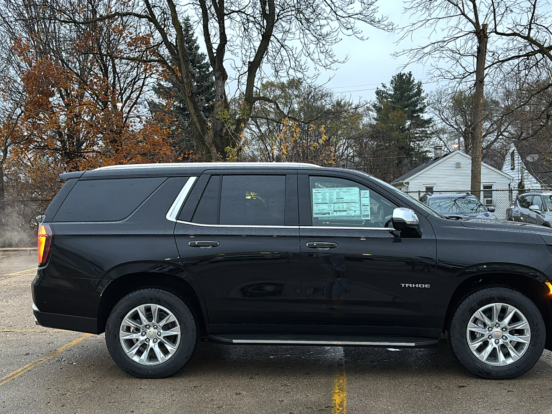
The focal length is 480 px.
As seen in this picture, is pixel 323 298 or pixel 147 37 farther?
pixel 147 37

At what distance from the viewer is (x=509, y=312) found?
399 cm

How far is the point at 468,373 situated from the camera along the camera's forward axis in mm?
4233

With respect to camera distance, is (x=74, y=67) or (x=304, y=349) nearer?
(x=304, y=349)

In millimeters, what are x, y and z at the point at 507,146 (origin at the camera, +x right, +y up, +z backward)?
(22771, 5901, -46239)

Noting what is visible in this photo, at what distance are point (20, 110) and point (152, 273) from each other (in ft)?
56.1

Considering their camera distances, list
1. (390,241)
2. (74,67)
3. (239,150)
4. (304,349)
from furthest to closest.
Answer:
(74,67) → (239,150) → (304,349) → (390,241)

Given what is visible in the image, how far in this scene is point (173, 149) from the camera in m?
22.7

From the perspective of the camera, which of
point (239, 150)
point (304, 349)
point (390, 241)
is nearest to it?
point (390, 241)

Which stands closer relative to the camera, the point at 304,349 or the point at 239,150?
the point at 304,349

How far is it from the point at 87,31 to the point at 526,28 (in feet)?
54.1

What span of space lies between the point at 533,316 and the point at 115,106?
19271 mm

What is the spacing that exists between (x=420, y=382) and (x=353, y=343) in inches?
27.8

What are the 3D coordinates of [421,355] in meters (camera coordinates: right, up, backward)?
(1.48, -1.52, -4.85)

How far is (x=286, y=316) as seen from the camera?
13.8 ft

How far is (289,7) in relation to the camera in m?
16.8

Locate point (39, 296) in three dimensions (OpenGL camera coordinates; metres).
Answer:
(-2.13, -0.81, -4.52)

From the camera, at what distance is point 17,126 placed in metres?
18.3

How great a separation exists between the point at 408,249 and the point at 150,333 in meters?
2.37

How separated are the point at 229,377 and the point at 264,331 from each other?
54cm

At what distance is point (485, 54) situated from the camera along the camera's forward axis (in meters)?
17.4

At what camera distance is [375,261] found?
4.08 m

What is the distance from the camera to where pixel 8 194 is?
57.1ft
